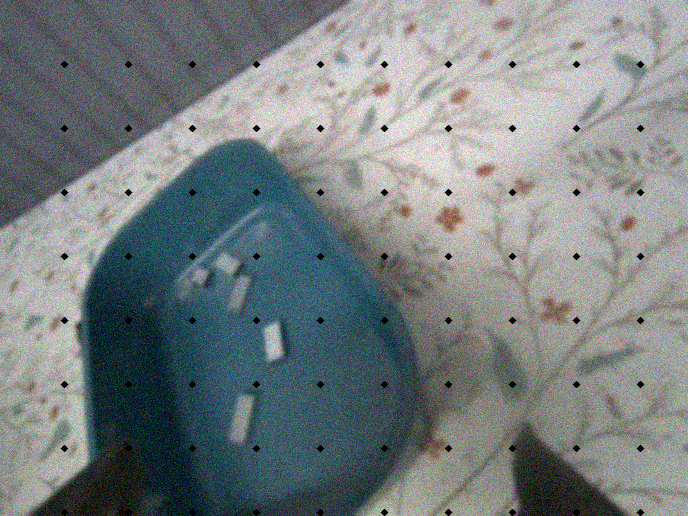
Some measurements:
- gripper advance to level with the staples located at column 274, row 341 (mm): 133
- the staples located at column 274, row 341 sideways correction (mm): left 34
